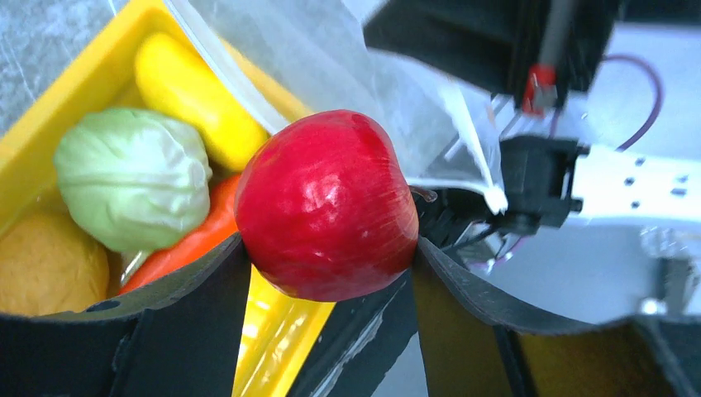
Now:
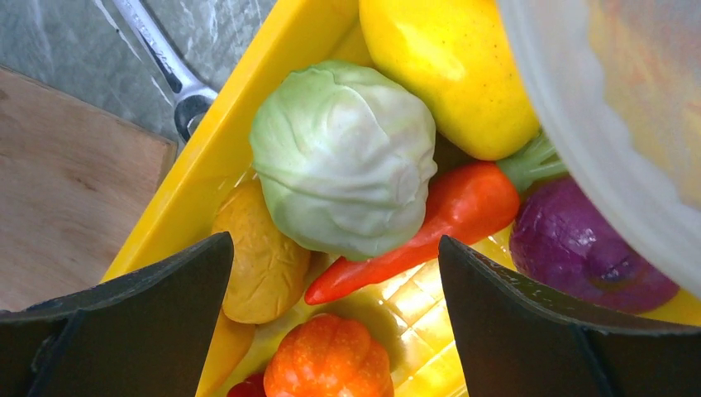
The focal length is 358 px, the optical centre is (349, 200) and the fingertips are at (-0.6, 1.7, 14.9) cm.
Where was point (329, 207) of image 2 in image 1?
[147, 193]
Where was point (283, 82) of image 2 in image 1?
[82, 120]
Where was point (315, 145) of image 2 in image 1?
[131, 152]
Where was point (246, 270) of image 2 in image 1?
[51, 287]
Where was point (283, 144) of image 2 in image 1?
[100, 155]
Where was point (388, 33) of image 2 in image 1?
[163, 91]
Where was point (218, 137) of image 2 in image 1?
[8, 167]
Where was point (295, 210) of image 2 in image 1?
[118, 200]
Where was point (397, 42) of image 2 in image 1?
[171, 97]
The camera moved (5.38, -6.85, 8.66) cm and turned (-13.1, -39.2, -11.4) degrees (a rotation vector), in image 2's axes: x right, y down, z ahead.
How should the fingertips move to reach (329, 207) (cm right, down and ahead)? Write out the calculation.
In image 1: (147, 193)
Lens distortion: small
Corrected for the turn = (147, 193) rotated by (13.1, 39.2, 11.4) degrees = (421, 99)
Disparity in y = 99 − 207 = -108 px
Pixels from centre = 99 − 200 = -101 px
Depth = (focal length × move down − pixels from centre × move ahead) / disparity = (358 × (-6.85) − (-101) × 8.66) / (-108) = (-2452.3 − (-874.66)) / (-108) = -1577.64 / (-108) = 14.6 cm
Right of the camera = (x − centre x) × depth / focal length = (329 − 349) × 14.6 / 358 = -0.8 cm
Down from the camera = (y − centre y) × depth / focal length = (207 − 200) × 14.6 / 358 = 0.3 cm
From the fingertips = (right, down, depth) − fingertips = (-0.8, 0.3, 14.6) − (-0.6, 1.7, 14.9) = (-0.2, -1.4, -0.3) cm
Between the fingers? maybe
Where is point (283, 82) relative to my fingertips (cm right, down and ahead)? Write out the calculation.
In image 1: (82, 120)
Lens distortion: small
Corrected for the turn = (82, 120) rotated by (13.1, 39.2, 11.4) degrees = (381, 28)
Disparity in x = 381 − 283 = 98 px
Pixels from centre = 381 − 349 = 32 px
Depth = (focal length × move right − pixels from centre × move ahead) / disparity = (358 × 5.38 − 32 × 8.66) / 98 = (1926.04 − 277.12) / 98 = 1648.92 / 98 = 16.8 cm
Right of the camera = (x − centre x) × depth / focal length = (283 − 349) × 16.8 / 358 = -3.1 cm
Down from the camera = (y − centre y) × depth / focal length = (82 − 200) × 16.8 / 358 = -5.5 cm
From the fingertips = (right, down, depth) − fingertips = (-3.1, -5.5, 16.8) − (-0.6, 1.7, 14.9) = (-2.5, -7.2, 1.9) cm
Between the fingers? no
